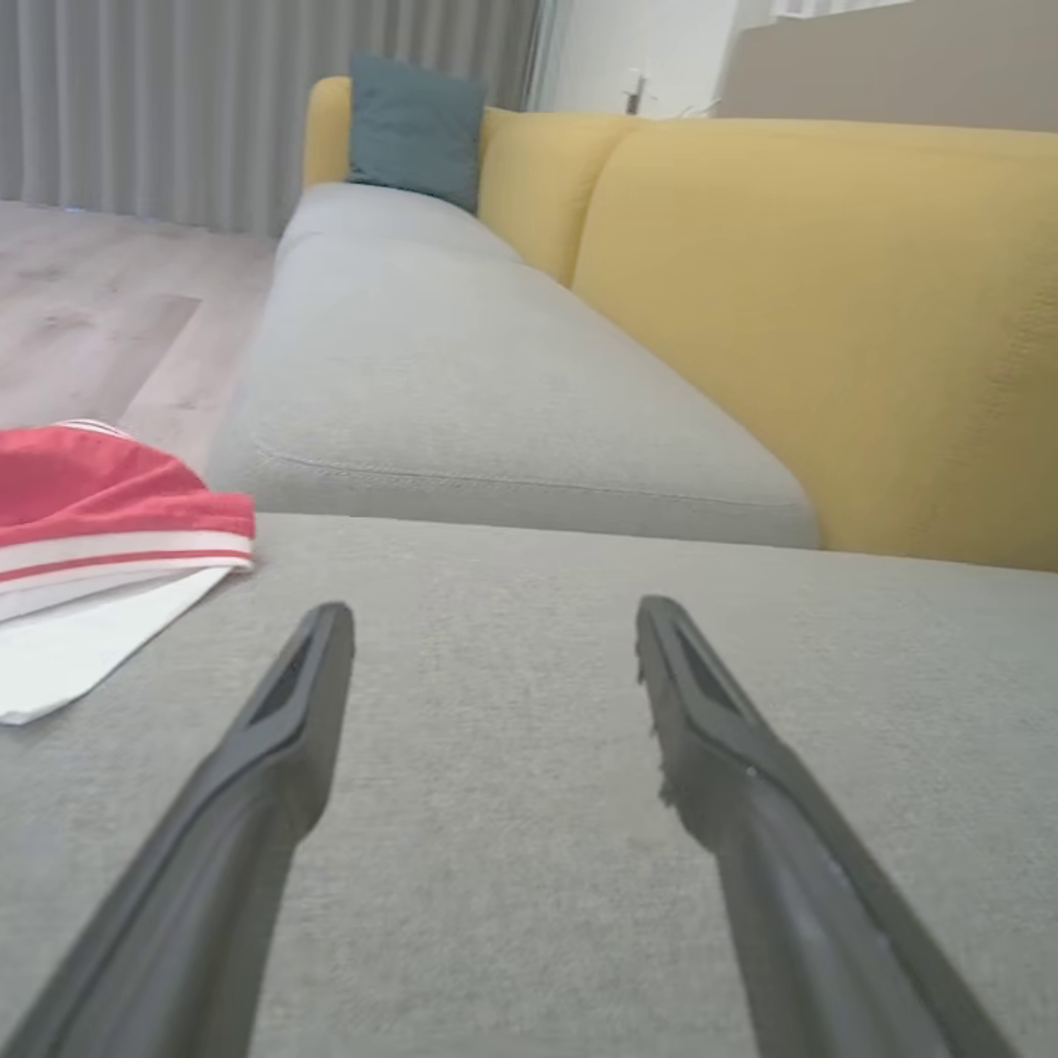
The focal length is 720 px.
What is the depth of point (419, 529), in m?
0.42
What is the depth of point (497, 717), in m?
0.27
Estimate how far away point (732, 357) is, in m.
0.91
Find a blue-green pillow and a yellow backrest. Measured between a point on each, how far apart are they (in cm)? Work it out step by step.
Blue-green pillow: pixel (415, 105), depth ≈ 236.2 cm
Yellow backrest: pixel (970, 306), depth ≈ 58.5 cm
Offset across the image ≈ 146.1 cm
Depth offset = 236.2 − 58.5 = 177.7 cm
Straight-line distance = √(offset across the image² + depth offset²) = √(146.1² + 177.7²) = 230.0 cm
